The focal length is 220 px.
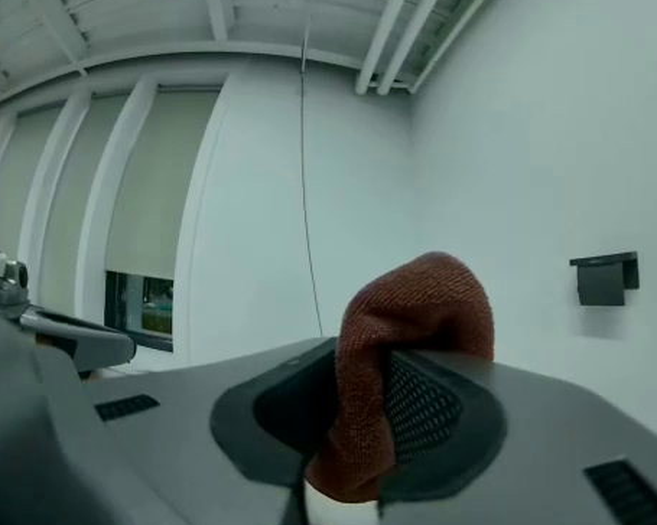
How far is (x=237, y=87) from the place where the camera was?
4.698ft

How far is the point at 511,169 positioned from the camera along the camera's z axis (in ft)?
2.22

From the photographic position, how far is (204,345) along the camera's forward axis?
1.27 metres

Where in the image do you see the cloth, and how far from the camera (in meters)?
[412,313], 0.087 meters

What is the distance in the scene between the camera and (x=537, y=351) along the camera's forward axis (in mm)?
560

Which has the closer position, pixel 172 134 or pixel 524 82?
pixel 524 82

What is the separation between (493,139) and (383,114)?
1.12 meters

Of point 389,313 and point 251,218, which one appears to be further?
point 251,218

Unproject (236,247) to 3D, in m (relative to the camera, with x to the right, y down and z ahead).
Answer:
(-0.572, -0.084, 1.337)

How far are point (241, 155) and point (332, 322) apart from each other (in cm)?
127.2

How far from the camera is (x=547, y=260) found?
543mm

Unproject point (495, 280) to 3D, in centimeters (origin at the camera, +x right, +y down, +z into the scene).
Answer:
(71.6, 10.0, 78.7)

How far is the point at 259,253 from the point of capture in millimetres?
1350

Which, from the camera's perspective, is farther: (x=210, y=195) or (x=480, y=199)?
(x=210, y=195)

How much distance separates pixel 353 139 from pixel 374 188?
0.45 meters

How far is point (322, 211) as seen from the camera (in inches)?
55.79

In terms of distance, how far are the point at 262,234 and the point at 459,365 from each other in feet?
4.56

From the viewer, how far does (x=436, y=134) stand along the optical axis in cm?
122.2
